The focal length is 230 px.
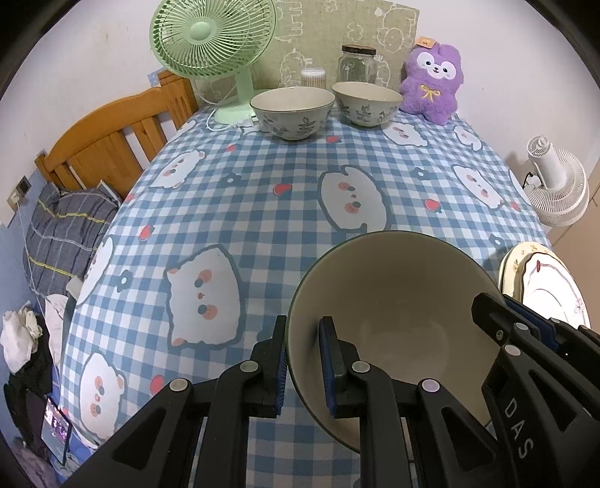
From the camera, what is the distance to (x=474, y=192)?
0.265 metres

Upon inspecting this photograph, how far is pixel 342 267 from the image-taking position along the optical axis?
135 mm

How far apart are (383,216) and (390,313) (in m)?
0.130

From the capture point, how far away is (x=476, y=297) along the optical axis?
111mm

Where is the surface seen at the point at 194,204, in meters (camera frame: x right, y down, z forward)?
(-0.137, -0.073, 0.263)

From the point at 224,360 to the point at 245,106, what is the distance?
45.8 centimetres

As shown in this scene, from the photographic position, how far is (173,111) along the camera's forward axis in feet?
1.491

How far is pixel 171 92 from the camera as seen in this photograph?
404mm

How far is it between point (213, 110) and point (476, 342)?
2.038 ft

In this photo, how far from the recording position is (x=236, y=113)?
37.6 centimetres

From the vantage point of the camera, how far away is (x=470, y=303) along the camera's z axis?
0.389ft

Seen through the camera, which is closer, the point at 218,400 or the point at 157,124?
the point at 218,400

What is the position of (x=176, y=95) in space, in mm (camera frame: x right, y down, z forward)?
(-330, -434, 415)

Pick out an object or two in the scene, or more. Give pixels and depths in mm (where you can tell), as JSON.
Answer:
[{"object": "glass jar", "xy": [357, 64]}, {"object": "green desk fan", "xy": [210, 41]}, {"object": "small swab container", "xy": [313, 77], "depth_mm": 376}, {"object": "purple plush toy", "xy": [433, 83]}]

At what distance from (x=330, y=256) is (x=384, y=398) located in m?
0.082

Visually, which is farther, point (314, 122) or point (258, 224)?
point (314, 122)

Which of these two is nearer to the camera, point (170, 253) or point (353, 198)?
point (170, 253)

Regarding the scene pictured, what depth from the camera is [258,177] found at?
0.283m
